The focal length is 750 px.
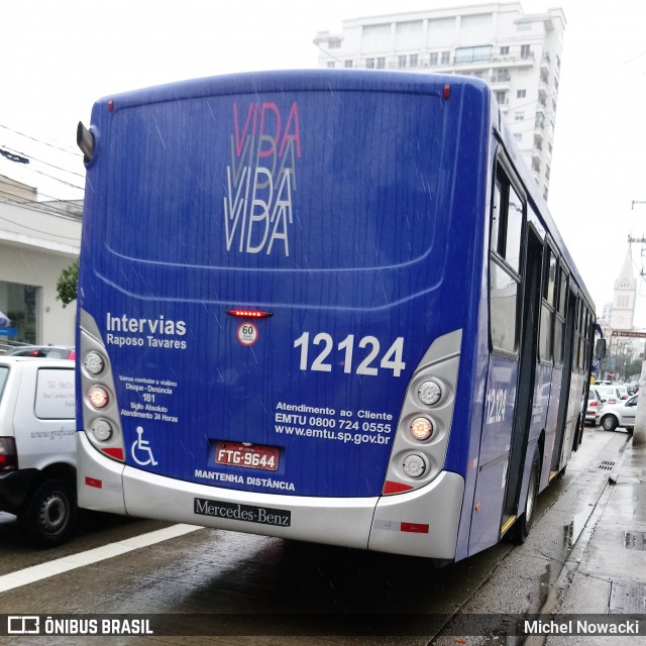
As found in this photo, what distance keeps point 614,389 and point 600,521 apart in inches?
1040

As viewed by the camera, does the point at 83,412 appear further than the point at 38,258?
No

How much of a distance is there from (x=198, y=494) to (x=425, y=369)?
1590mm

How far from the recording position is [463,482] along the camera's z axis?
4293mm

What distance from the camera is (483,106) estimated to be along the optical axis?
436cm

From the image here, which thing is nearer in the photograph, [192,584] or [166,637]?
[166,637]

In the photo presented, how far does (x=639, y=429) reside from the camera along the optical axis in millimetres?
21516

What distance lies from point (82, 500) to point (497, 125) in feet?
11.9

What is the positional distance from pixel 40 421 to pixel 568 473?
406 inches

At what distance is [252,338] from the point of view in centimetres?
461

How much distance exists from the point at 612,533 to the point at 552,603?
10.3 ft

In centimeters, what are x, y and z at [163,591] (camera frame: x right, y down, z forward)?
(-111, 187, 524)

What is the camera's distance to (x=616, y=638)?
16.4 ft

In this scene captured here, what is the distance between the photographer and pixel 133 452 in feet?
16.0

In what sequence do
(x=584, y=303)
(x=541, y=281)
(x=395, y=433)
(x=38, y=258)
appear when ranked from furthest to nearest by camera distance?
(x=38, y=258)
(x=584, y=303)
(x=541, y=281)
(x=395, y=433)

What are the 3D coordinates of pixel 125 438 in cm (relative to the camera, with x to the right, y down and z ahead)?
(-129, 75, 491)

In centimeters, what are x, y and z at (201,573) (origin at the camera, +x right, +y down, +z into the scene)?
(-93, 191, 574)

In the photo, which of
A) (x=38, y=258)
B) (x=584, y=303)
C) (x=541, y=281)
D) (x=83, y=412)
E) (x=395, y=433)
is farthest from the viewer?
(x=38, y=258)

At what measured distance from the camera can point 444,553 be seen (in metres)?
4.29

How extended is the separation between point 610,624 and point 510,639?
0.89m

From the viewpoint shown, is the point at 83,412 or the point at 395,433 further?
the point at 83,412

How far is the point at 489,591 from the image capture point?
5844 millimetres

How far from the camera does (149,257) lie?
492cm
